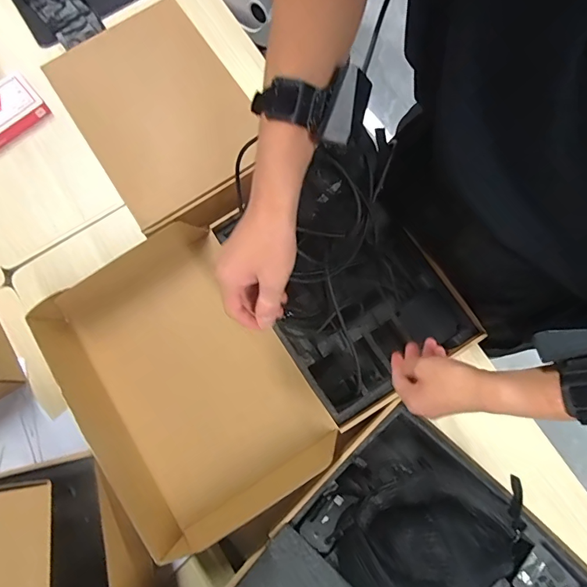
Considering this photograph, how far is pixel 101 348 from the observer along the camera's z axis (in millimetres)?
542

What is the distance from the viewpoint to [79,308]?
549 millimetres

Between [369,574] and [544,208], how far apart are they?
46.4 centimetres

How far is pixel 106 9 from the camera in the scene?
82.5cm

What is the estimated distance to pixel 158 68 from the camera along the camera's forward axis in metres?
0.765

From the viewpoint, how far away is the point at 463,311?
0.675 meters

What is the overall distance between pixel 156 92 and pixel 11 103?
25.4cm

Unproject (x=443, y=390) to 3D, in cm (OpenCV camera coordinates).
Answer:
(16.7, 10.8, 47.7)

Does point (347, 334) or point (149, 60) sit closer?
point (347, 334)

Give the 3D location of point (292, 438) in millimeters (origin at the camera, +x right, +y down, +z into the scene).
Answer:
(-2, 204, 591)

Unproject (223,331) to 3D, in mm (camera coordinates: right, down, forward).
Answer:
(-98, 54, 588)

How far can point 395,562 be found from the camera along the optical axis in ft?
1.660

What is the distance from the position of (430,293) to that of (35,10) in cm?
91.7

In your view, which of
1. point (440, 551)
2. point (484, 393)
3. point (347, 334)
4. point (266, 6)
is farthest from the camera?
point (266, 6)

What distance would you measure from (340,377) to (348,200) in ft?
0.832

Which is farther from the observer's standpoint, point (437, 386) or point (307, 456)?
point (307, 456)

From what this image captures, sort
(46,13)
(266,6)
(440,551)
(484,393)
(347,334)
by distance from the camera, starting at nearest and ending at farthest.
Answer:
(484,393), (440,551), (347,334), (46,13), (266,6)

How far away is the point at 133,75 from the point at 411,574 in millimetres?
866

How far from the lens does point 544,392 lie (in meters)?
0.411

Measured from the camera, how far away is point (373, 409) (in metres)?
0.602

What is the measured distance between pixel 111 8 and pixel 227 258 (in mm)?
728

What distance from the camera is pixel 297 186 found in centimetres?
39.7

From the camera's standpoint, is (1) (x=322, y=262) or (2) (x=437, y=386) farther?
(1) (x=322, y=262)
